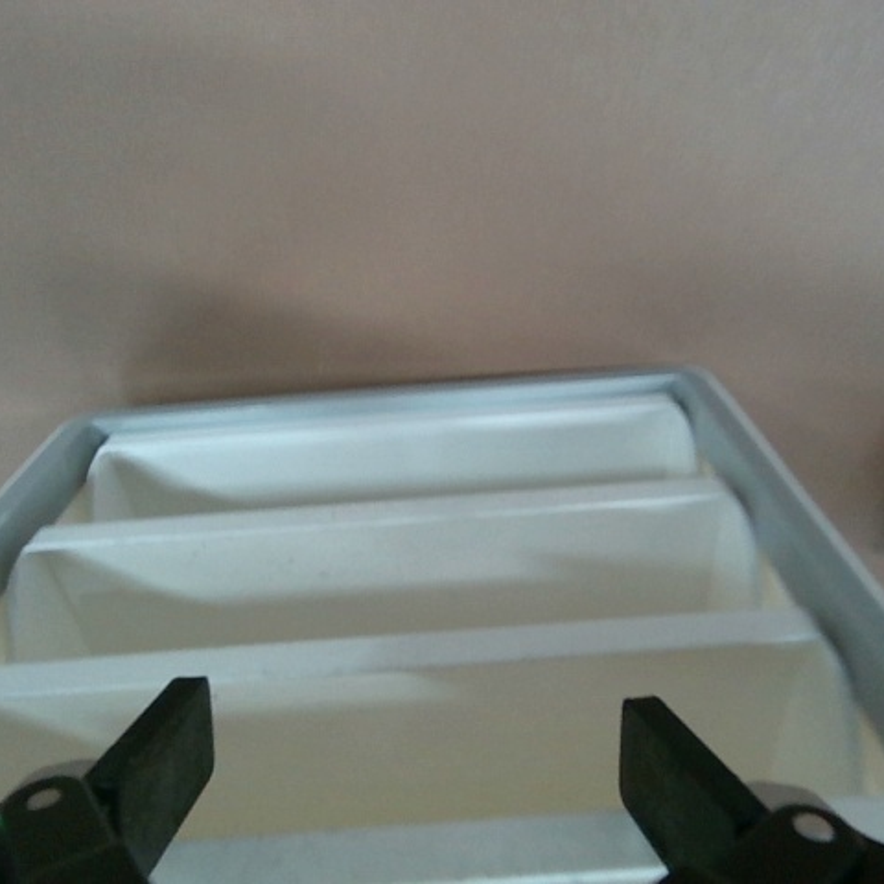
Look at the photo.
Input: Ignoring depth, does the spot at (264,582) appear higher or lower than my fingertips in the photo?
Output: Higher
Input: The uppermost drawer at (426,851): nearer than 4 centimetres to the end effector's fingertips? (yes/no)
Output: Yes
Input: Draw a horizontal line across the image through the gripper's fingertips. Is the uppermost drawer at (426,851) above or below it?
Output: Below
